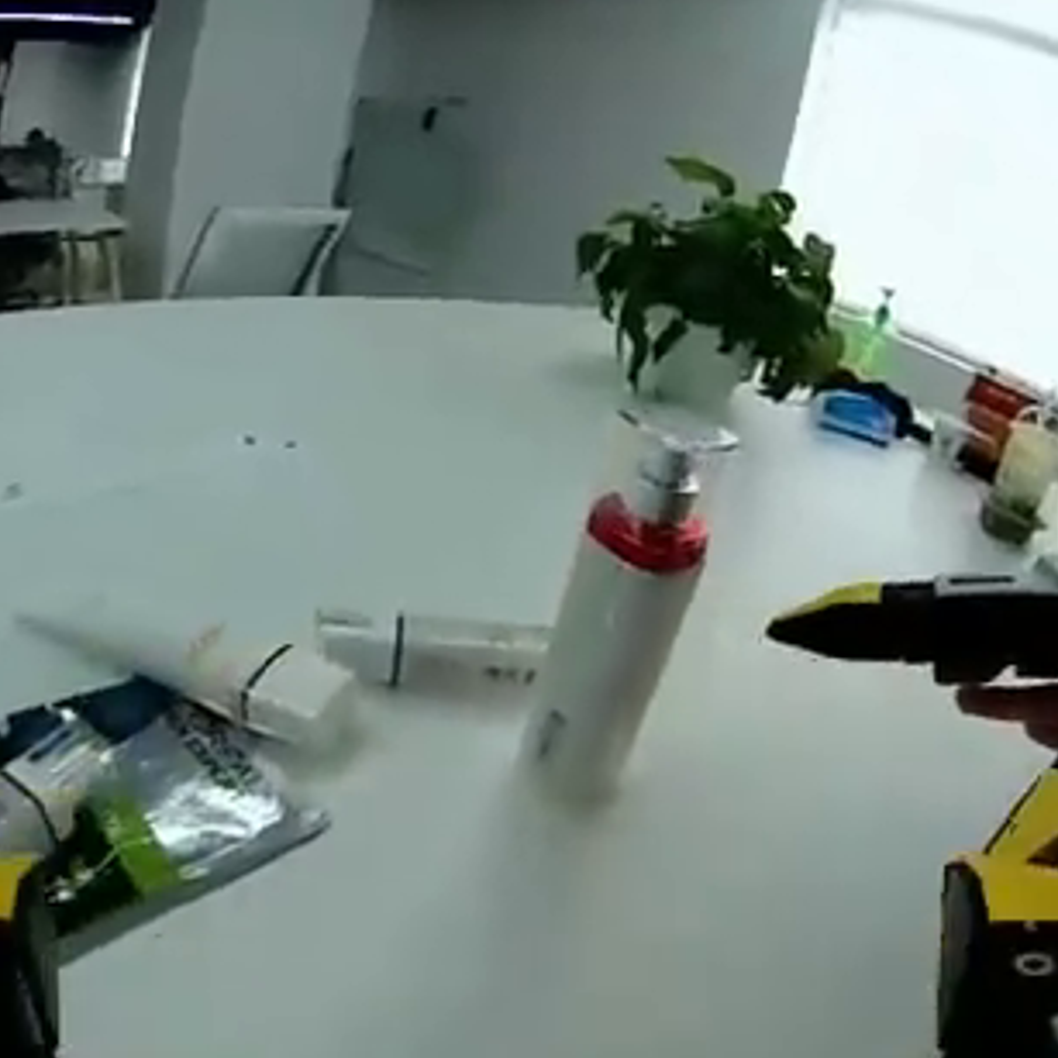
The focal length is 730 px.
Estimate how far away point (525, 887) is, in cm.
25.8
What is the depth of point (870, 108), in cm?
189.6
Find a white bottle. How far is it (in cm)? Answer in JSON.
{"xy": [642, 549], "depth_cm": 24.6}
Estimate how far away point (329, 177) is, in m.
2.750
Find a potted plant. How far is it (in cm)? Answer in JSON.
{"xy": [711, 298], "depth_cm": 84.3}
